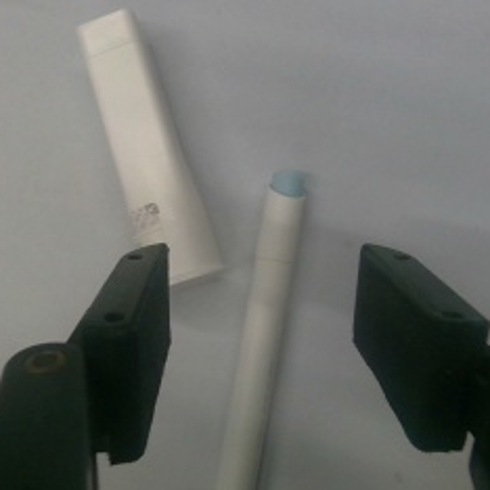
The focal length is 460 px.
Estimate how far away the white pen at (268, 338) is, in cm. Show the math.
Real size ≈ 1.3 cm
Opposite edges: (243, 334), (282, 341)
Size in the image = √((282 - 243)² + (341 - 334)²) = 40 px
Distance from the camera = focal length · real size / size in the image = 460 · 1.3 / 40 = 14.9 cm
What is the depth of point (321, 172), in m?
0.152
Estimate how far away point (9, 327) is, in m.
0.165
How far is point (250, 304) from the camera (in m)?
0.149
